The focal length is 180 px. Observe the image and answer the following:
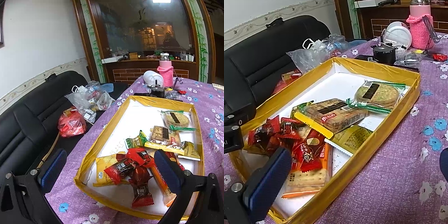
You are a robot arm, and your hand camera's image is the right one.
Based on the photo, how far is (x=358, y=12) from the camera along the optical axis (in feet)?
4.43

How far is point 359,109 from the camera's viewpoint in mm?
284

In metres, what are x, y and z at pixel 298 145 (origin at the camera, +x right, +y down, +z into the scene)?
(-0.052, 0.047, 0.235)

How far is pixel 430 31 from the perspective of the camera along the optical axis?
0.39 metres

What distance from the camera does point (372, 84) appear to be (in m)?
0.33

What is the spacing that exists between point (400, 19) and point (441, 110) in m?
1.15

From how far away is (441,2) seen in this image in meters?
0.94

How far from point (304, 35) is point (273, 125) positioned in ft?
4.02

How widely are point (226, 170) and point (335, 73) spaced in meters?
0.34

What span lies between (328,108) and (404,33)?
356 millimetres

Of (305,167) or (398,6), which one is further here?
(398,6)

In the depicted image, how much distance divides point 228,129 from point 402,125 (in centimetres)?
24.2

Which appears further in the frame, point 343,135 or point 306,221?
point 343,135

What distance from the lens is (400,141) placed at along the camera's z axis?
243 millimetres

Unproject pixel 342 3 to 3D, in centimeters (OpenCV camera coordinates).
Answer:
(2.8, -104.9, 147.2)

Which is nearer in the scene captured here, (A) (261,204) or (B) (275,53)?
(A) (261,204)

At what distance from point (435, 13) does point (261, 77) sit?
1.26 metres

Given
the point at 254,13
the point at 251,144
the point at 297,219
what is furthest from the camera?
the point at 254,13

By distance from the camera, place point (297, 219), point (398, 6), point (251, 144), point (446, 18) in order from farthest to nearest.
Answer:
point (398, 6) > point (446, 18) > point (251, 144) > point (297, 219)

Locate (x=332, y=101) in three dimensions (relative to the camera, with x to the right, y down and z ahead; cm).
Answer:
(-0.7, -1.8, 30.8)

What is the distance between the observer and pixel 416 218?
0.15 m

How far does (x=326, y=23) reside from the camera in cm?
171.2

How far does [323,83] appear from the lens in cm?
42.1
